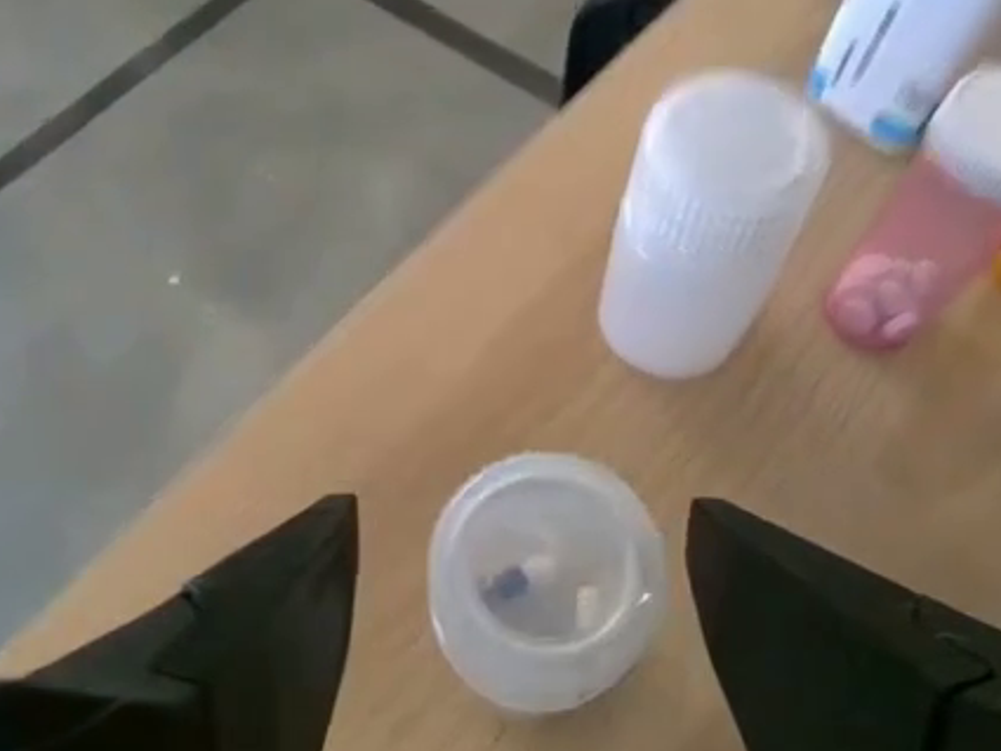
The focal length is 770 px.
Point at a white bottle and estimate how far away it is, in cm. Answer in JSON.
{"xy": [733, 149], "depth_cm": 13.0}
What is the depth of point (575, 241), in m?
0.19
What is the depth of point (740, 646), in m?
0.09
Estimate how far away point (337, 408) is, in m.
0.18
